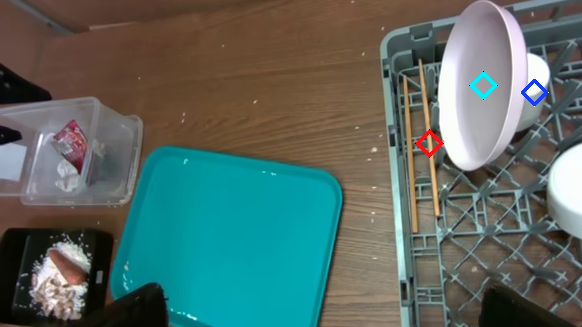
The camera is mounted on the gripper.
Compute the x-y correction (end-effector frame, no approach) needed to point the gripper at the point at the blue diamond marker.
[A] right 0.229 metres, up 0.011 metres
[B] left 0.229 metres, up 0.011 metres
[A]
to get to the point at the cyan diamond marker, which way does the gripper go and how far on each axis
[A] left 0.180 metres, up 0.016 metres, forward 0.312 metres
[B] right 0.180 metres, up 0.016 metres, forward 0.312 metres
[B]
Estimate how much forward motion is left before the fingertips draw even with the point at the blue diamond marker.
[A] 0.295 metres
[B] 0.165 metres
[A]
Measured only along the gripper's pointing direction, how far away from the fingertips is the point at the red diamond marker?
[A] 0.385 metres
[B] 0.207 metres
[A]
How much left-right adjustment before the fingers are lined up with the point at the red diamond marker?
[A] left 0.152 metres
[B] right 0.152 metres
[B]
